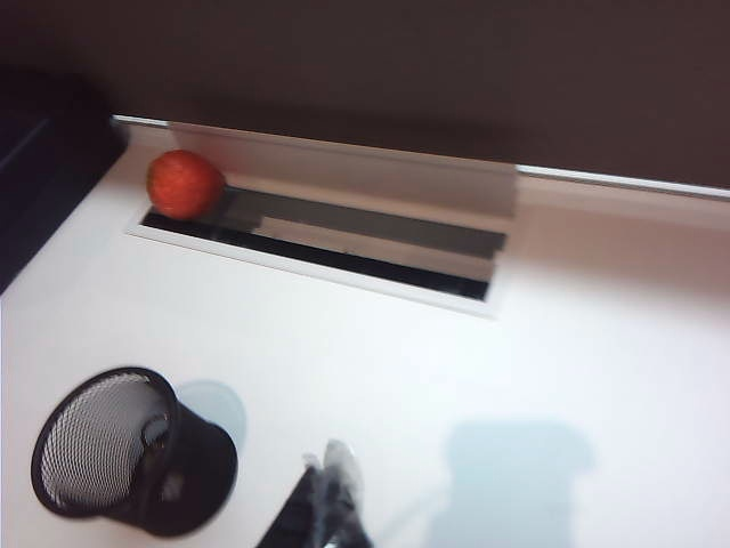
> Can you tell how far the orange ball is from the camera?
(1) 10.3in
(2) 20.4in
(2) 20.4in
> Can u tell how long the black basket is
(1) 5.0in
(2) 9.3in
(1) 5.0in
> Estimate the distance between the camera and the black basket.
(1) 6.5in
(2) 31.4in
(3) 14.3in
(3) 14.3in
